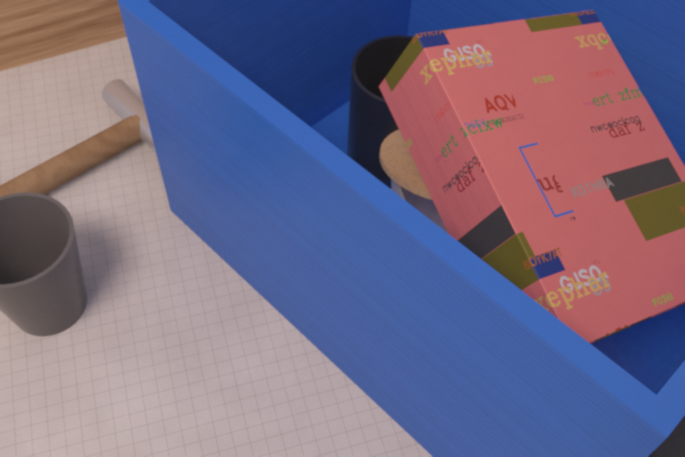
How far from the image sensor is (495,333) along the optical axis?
14.91 inches

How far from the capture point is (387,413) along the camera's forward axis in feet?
1.830

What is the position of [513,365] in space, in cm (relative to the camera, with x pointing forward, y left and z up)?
(38.4, -8.6, -6.9)

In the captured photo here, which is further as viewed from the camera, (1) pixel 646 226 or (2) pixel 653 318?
(2) pixel 653 318

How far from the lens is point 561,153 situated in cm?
45.8

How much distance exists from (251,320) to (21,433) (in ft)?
0.599

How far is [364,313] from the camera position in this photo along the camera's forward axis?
1.586 ft

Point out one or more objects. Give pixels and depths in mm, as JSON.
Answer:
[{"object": "hammer", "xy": [92, 146], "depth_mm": 670}, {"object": "cup", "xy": [32, 253], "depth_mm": 594}]

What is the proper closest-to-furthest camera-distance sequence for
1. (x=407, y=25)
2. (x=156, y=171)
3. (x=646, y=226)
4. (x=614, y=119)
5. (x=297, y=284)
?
1. (x=646, y=226)
2. (x=614, y=119)
3. (x=297, y=284)
4. (x=156, y=171)
5. (x=407, y=25)

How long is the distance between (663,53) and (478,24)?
172 millimetres

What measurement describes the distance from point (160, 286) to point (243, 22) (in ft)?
0.721

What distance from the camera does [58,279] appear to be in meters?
0.531

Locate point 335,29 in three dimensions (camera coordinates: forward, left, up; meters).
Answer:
(0.654, 0.006, 0.171)

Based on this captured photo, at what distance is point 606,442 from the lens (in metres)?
0.361

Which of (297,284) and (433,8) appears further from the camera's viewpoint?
(433,8)

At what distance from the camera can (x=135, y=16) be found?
47.9cm

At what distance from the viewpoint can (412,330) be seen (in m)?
0.446

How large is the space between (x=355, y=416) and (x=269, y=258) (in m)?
0.132
